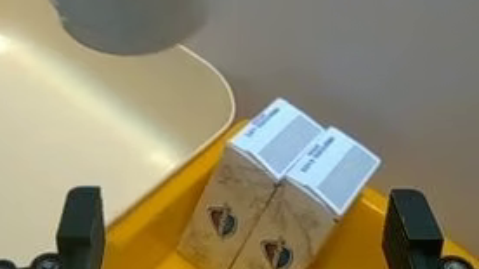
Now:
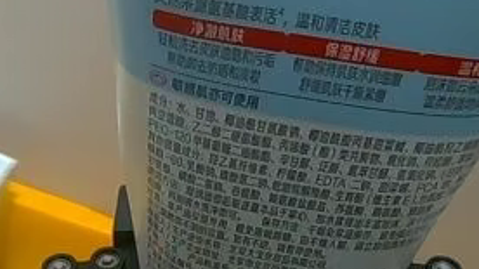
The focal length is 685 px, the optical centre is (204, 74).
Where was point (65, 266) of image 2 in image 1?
on the gripper
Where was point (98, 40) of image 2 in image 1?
out of view
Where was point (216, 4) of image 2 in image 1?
moved
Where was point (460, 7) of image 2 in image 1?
out of view
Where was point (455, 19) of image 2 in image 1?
out of view
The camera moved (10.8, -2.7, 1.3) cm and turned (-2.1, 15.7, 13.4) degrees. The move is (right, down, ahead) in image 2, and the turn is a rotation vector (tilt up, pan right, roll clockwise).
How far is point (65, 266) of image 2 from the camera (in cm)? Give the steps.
Match in image 1: it moves with the camera, so can't triangulate
Depth by eye ~ 14.9 cm
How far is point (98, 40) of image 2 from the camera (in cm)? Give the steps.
Match in image 1: out of view, so can't triangulate
Depth by eye ~ 36.3 cm
